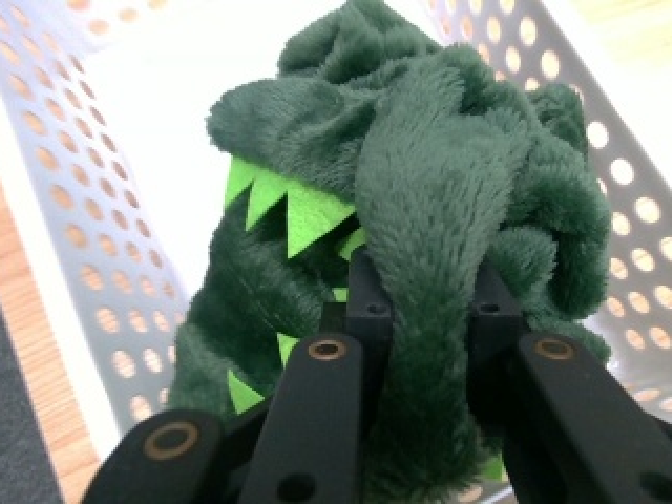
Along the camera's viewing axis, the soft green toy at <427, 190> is 78mm out.
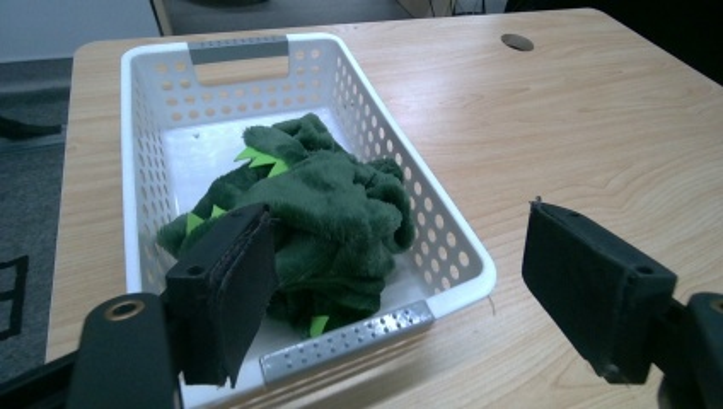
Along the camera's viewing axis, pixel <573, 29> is 582mm out.
